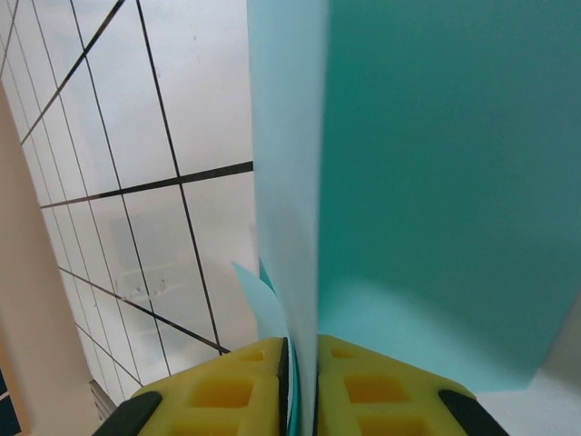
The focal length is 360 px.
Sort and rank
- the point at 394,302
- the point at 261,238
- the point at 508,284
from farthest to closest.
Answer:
the point at 261,238 → the point at 394,302 → the point at 508,284

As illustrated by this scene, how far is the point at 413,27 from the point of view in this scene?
8.4cm

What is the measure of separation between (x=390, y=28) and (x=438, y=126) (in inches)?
1.07

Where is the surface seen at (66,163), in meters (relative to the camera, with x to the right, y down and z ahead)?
(-0.234, -0.062, 0.373)

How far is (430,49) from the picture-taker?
83 millimetres

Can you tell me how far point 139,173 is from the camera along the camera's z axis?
0.235m

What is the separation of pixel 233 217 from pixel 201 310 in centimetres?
8.1

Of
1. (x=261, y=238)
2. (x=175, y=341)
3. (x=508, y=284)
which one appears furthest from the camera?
(x=175, y=341)

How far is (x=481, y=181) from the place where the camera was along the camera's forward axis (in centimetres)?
8.4

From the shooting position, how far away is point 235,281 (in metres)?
0.179

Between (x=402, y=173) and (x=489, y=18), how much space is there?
38 mm

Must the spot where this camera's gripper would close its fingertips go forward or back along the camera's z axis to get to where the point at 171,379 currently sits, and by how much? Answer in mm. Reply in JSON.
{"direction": "back", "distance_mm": 25}

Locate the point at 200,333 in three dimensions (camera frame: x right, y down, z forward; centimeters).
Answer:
(-5.8, 7.2, 22.9)

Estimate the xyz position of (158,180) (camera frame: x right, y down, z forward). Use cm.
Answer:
(-8.0, -2.5, 21.6)

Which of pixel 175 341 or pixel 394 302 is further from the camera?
pixel 175 341

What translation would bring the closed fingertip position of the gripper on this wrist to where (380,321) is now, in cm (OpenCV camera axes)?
(2.7, -0.3, 2.0)

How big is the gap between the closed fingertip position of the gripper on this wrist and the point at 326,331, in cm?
4.0

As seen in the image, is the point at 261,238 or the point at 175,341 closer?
the point at 261,238

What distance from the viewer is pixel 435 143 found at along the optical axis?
0.088m

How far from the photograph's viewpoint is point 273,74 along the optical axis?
0.121 m

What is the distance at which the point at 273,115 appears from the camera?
0.411 feet

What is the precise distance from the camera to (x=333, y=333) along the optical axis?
0.129 m

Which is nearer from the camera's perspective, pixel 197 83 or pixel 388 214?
pixel 388 214

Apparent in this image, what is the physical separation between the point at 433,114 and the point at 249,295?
11.9 centimetres

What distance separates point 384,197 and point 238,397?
63 mm

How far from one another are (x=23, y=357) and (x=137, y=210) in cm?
52.4

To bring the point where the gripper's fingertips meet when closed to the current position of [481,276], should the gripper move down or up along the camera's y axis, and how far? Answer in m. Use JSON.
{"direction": "up", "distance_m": 0.021}
